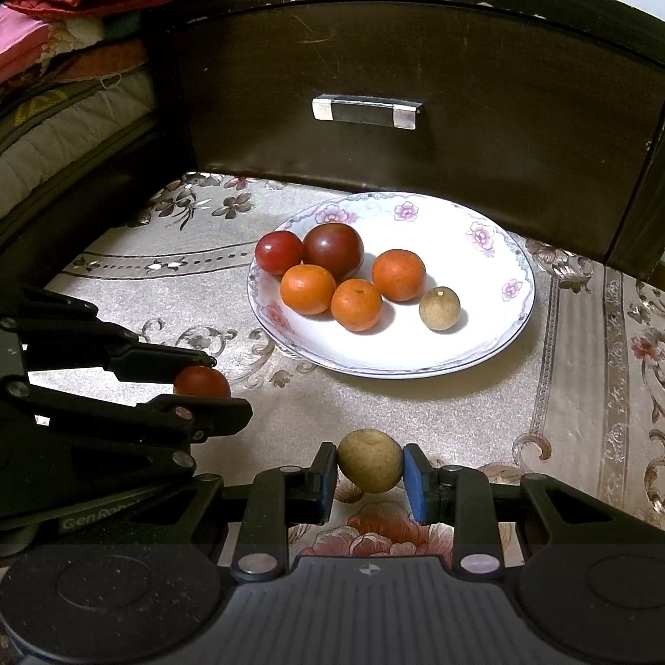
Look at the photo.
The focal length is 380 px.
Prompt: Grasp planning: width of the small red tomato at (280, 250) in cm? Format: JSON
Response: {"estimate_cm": 3.0}

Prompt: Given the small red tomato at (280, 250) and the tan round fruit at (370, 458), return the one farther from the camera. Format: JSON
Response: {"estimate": "small red tomato"}

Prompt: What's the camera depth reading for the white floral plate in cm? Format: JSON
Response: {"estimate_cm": 26.9}

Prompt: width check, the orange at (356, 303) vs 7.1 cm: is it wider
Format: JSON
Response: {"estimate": false}

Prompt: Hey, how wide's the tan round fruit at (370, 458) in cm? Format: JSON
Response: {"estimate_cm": 2.6}

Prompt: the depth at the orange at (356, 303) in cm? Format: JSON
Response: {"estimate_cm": 21.7}

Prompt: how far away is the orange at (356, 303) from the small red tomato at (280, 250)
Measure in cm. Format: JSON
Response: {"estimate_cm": 6.0}

